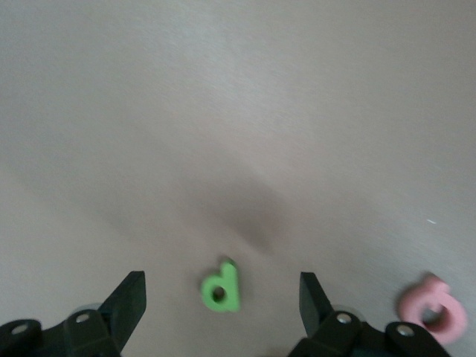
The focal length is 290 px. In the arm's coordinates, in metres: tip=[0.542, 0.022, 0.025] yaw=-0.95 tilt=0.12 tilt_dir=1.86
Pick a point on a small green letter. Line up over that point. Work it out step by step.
Small green letter: at (220, 294)
Spot straight below the gripper: (229, 274)
Error right in the image: about -0.008 m
Error up in the image: about -0.016 m
Image right, in the arm's axes = (cos(yaw), sin(yaw)) = (cos(-0.95), sin(-0.95)) = (0.582, -0.813)
Image up, in the arm's axes = (-sin(yaw), cos(yaw)) = (0.813, 0.582)
Move = error right * image right + error up * image up = -0.008 * (0.582, -0.813) + (-0.016) * (0.813, 0.582) = (-0.018, -0.003) m
Goal = tip + move = (0.542, 0.022) + (-0.018, -0.003) = (0.524, 0.019) m
Length of the move = sqrt((-0.018)^2 + (-0.003)^2) = 0.018 m
Lined up already (within 0.02 m)? 0.018 < 0.02, so yes
